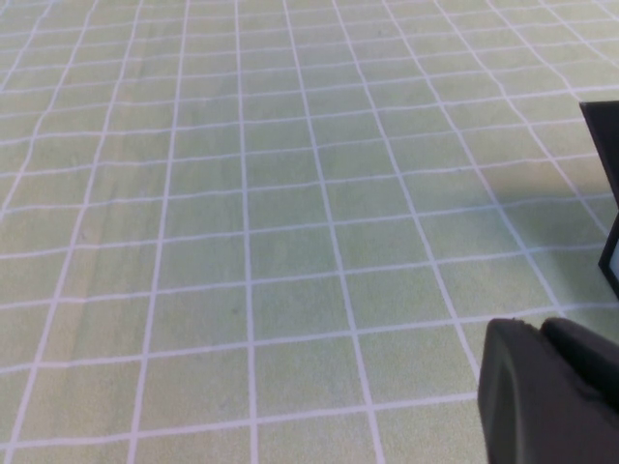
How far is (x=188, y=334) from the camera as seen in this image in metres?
0.28

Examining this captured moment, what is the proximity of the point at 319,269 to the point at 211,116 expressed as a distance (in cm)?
18.2

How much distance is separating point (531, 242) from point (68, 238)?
262mm

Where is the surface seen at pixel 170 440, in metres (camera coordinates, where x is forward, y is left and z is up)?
(0.243, 0.056, -0.083)

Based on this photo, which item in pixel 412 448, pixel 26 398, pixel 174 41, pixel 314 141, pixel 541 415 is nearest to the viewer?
pixel 541 415

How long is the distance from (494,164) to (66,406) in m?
0.28

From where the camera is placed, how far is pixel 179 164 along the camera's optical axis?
0.39 meters

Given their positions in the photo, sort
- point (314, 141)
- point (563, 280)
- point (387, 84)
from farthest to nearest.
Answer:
point (387, 84)
point (314, 141)
point (563, 280)

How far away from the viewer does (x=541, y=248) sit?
318 millimetres

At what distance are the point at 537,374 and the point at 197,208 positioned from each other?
0.29 meters

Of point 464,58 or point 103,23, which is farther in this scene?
point 103,23

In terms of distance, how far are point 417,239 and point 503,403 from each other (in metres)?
0.23

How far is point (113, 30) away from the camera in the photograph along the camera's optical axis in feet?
1.84

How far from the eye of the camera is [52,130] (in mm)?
432

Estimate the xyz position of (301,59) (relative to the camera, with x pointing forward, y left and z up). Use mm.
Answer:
(501, 4, 155)

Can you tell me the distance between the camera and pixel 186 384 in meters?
0.26

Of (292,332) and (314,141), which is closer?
(292,332)

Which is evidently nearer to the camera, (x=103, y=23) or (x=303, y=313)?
(x=303, y=313)

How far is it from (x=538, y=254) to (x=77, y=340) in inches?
9.45

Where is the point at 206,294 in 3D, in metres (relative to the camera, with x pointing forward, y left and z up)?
(0.303, 0.051, -0.028)

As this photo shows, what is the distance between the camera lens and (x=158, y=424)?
0.25 meters

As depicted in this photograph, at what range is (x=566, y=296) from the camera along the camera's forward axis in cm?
29.2

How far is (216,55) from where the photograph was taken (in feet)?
1.69
